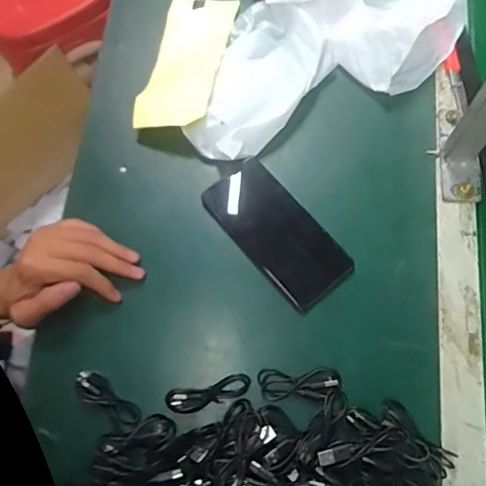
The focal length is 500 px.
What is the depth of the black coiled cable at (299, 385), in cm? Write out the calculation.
Edge pixels: (258, 384), (341, 384)
Actual size parallel to the image plane ~ 7.8 cm
Size in the image = 341 - 258 = 83 px
Depth = focal length * actual size / size in the image = 500 * 7.8 / 83 = 47.0 cm
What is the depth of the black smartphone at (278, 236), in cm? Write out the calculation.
Edge pixels: (224, 177), (331, 292)
Actual size parallel to the image plane ~ 16.1 cm
Size in the image = sqrt((331 - 224)**2 + (292 - 177)**2) = 157 px
Depth = focal length * actual size / size in the image = 500 * 16.1 / 157 = 51.3 cm
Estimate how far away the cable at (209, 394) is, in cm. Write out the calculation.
Edge pixels: (165, 404), (250, 383)
Actual size parallel to the image plane ~ 8.3 cm
Size in the image = sqrt((250 - 165)**2 + (404 - 383)**2) = 88 px
Depth = focal length * actual size / size in the image = 500 * 8.3 / 88 = 47.2 cm
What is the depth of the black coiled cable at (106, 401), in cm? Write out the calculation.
Edge pixels: (79, 372), (135, 425)
Actual size parallel to the image plane ~ 7.3 cm
Size in the image = sqrt((135 - 79)**2 + (425 - 372)**2) = 77 px
Depth = focal length * actual size / size in the image = 500 * 7.3 / 77 = 47.4 cm
